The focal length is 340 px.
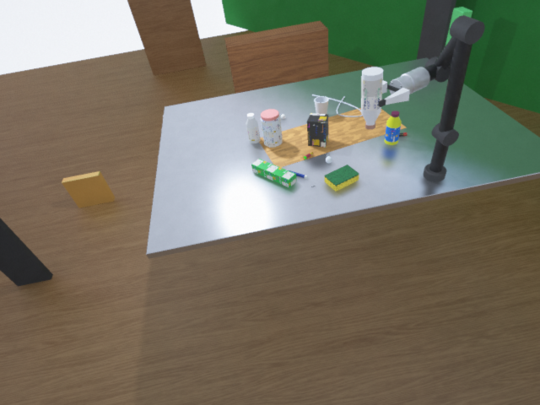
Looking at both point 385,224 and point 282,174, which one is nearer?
point 282,174

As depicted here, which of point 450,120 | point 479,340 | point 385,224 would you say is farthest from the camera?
point 385,224

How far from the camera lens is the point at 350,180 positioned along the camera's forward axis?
1.277 m

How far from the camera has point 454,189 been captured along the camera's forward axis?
1.211 m

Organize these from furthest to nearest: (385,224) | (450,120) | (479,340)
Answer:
(385,224) → (479,340) → (450,120)

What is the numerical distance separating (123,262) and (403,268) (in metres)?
1.697

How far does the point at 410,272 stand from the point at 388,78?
1.076 m

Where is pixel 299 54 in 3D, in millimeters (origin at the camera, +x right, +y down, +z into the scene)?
(224, -1140, 2654)

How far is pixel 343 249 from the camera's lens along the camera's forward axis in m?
2.066

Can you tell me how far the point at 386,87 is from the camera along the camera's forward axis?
1.031 meters

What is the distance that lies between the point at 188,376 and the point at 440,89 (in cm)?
187.1

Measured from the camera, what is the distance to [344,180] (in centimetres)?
126.4

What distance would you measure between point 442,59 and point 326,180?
52.7 cm

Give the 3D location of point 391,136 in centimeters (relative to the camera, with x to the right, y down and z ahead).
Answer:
(49.7, -27.2, 141.4)

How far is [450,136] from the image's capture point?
111.9cm

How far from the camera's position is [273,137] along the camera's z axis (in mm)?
1486

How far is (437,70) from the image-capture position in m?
1.034

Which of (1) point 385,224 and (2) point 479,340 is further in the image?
(1) point 385,224

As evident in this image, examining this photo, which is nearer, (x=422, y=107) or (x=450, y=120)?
(x=450, y=120)

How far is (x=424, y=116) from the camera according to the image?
1.567 m

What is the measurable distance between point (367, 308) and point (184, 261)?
1113 mm

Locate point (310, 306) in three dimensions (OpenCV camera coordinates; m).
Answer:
(0.216, 0.550, 1.818)

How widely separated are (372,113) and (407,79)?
14.5 centimetres
